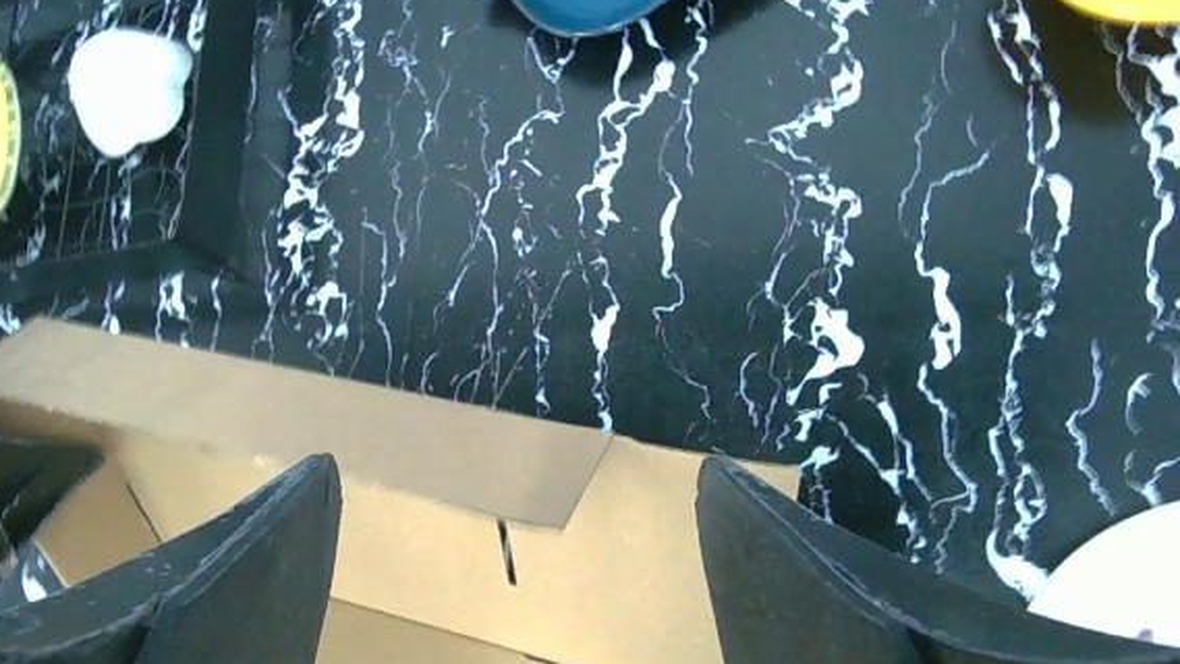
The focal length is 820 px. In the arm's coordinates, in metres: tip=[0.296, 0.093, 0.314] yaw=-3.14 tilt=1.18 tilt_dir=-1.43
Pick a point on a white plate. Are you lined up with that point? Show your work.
White plate: at (1118, 586)
Going straight down, the gripper lands at: (674, 537)
Offset right in the image ≈ 0.180 m
Offset up in the image ≈ -0.021 m
Image right, in the arm's axes = (cos(yaw), sin(yaw)) = (cos(-3.14), sin(-3.14)) = (-1.000, -0.002)
Image up, in the arm's axes = (-sin(yaw), cos(yaw)) = (0.002, -1.000)
Move = offset right * image right + offset up * image up = 0.180 * (-1.000, -0.002) + (-0.021) * (0.002, -1.000) = (-0.180, 0.021) m
New position = tip + move = (0.296, 0.093) + (-0.180, 0.021) = (0.116, 0.114) m
Distance to move = sqrt((-0.180)^2 + 0.021^2) = 0.181 m
Lined up (within 0.02 m)? 0.181 >= 0.02, so no
